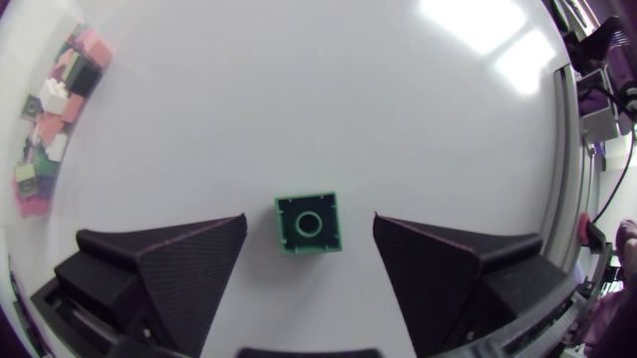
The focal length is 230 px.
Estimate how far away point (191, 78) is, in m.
0.144
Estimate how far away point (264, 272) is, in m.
0.128
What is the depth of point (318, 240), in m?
0.114
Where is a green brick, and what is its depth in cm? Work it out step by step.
Position in the image: (306, 212)
Edges: (278, 227), (338, 221)
Apparent span = sqrt((338 - 278)^2 + (227 - 221)^2) = 60 px
Real span: about 3.1 cm
Depth = focal length * real span / apparent span = 230 * 3.1 / 60 = 11.9 cm
